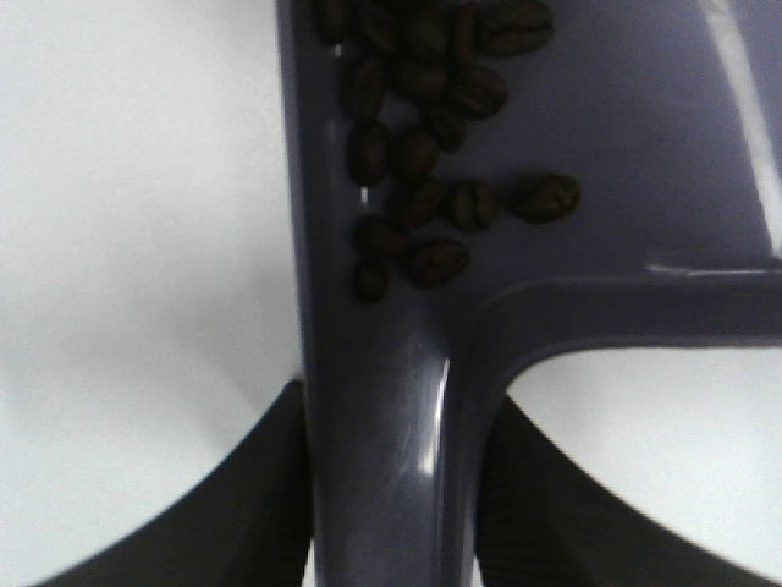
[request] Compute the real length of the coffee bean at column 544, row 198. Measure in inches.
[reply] 0.5 inches
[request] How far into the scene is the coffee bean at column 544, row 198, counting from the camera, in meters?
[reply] 0.120 meters
